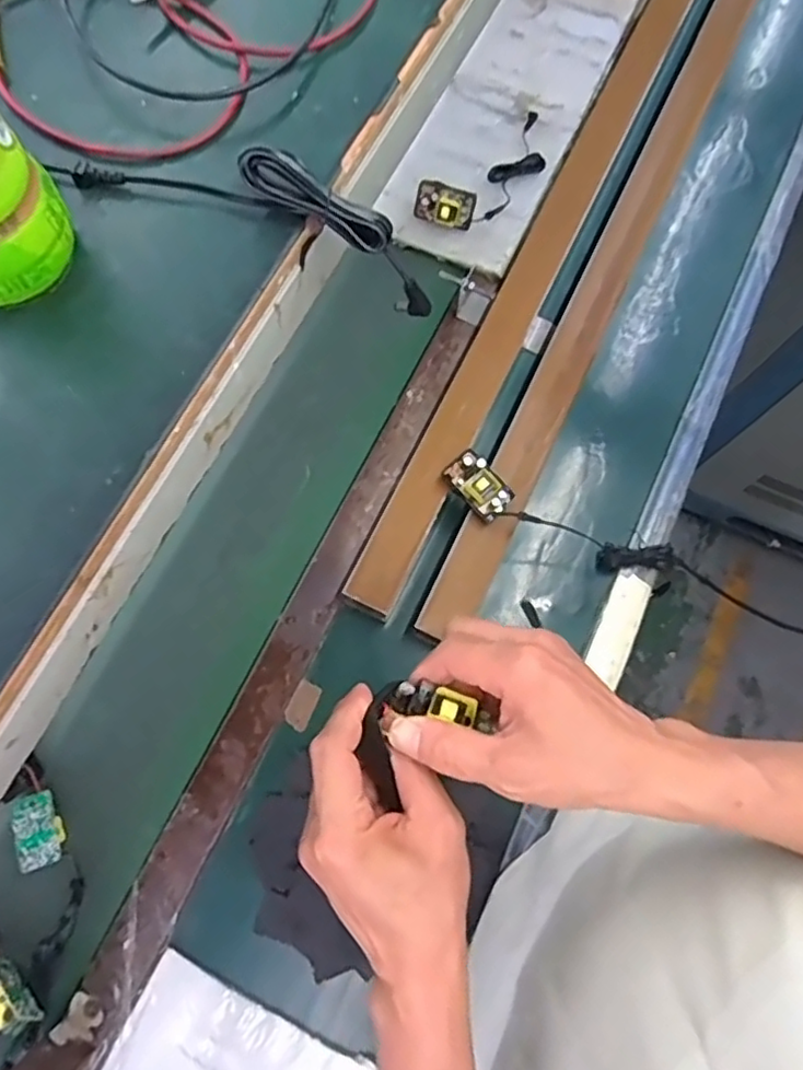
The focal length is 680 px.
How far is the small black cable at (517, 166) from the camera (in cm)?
86.6
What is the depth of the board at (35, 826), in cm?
64.3
